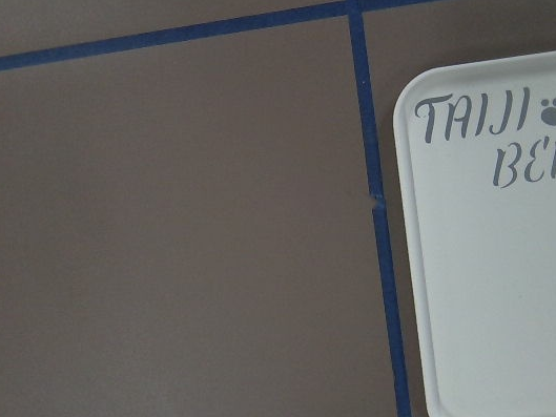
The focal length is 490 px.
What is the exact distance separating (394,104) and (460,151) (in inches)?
2.21

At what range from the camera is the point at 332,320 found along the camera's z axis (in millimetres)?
353

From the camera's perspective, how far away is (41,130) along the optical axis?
364 mm

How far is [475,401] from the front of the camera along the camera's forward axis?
345 mm

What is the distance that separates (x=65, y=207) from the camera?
1.201 feet

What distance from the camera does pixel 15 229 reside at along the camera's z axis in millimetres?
371

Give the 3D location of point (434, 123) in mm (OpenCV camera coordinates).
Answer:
(108, -59, 336)

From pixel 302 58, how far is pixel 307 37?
15mm

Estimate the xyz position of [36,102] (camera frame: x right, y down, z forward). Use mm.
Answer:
(-176, -77, 363)

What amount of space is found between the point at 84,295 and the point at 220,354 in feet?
0.364

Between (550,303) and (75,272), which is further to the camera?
(75,272)

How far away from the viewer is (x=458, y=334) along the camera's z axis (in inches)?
13.51

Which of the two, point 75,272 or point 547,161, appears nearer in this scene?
point 547,161

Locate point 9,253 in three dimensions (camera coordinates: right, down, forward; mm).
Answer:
(-201, 34, 372)

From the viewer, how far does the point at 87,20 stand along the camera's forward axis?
1.166ft

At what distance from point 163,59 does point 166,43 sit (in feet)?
0.037

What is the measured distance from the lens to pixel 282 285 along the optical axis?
1.166 feet

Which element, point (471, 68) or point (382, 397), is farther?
point (382, 397)

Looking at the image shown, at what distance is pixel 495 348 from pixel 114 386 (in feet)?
0.928

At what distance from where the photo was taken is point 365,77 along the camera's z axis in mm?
341

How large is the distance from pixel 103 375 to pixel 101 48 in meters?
0.242
